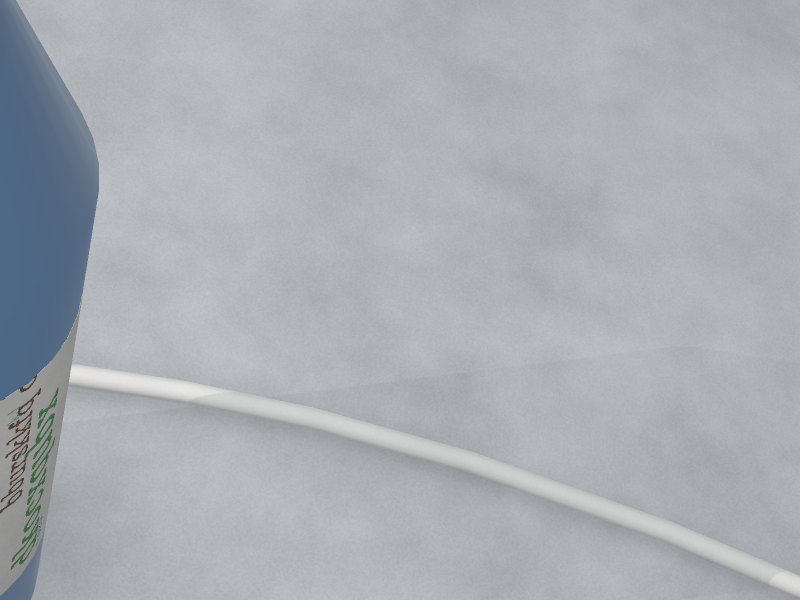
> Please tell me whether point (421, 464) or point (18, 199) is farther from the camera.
point (421, 464)
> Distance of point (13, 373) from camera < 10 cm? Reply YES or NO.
NO
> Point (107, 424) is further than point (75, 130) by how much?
approx. 19.1 cm
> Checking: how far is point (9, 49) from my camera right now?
approx. 26.7 cm
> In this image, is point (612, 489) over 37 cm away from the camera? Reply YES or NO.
YES
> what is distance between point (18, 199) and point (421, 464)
approx. 25.3 cm
